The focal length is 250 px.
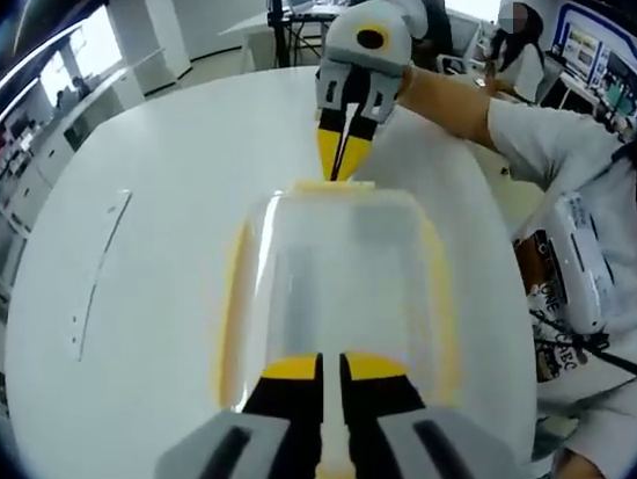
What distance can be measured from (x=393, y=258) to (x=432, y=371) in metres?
0.120

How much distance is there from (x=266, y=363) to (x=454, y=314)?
182mm

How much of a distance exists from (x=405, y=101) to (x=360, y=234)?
0.233 meters

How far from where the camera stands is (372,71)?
0.193 meters

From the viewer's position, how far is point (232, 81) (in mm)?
522

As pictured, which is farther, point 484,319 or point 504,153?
point 504,153

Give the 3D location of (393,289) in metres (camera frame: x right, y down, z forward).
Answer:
(0.071, 0.048, 0.222)

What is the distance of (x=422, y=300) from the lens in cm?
21.3

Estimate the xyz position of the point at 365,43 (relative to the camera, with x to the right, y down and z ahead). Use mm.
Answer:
(38, -169, 157)

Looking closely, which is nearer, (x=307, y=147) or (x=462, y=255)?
(x=462, y=255)

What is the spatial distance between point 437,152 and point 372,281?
0.233 metres

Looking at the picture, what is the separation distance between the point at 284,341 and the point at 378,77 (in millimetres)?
263

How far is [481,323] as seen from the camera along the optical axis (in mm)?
194

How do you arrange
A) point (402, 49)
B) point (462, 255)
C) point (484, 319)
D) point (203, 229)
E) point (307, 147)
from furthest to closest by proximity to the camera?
point (307, 147) > point (203, 229) > point (462, 255) > point (484, 319) > point (402, 49)

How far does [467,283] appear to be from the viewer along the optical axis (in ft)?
0.712

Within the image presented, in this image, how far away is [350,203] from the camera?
0.909 ft

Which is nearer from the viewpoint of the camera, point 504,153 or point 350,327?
point 350,327

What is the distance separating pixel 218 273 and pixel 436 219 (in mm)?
250

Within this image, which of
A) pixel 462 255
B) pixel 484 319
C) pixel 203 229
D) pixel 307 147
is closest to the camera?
pixel 484 319

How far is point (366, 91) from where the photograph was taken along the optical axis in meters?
0.199

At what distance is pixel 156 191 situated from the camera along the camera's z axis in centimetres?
31.9

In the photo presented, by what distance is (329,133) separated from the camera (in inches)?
7.54

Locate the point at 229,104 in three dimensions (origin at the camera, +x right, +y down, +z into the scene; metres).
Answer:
(-0.192, -0.285, 0.440)
